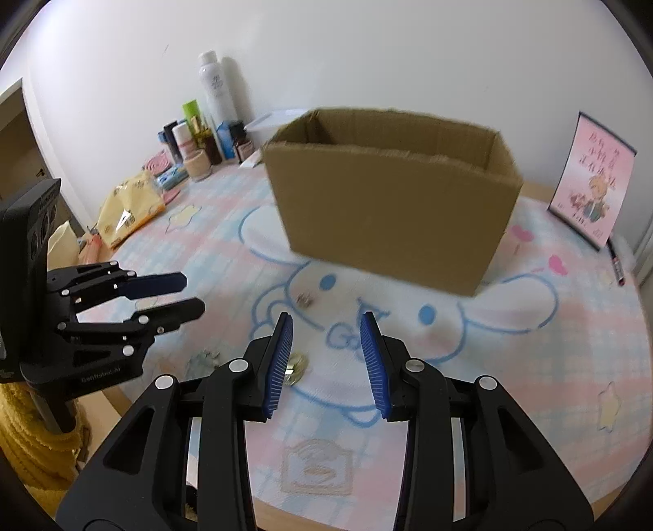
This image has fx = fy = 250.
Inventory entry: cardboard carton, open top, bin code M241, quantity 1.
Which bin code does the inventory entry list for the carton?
Bin code M241

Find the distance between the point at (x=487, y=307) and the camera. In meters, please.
Around 0.181 m.

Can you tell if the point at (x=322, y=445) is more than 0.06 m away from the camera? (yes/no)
yes

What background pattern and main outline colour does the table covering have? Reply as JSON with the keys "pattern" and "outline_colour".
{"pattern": "plaid", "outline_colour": "blue"}

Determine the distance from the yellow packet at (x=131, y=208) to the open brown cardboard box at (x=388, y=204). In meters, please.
0.398 m or so.

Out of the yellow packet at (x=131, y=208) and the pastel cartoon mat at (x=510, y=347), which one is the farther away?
It's the yellow packet.

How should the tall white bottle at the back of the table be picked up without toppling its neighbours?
Grip it gently near the top and lift it straight up, clear of the items crowded around its base.

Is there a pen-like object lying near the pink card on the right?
Yes, a dark pen-like object lies beside the pink card.

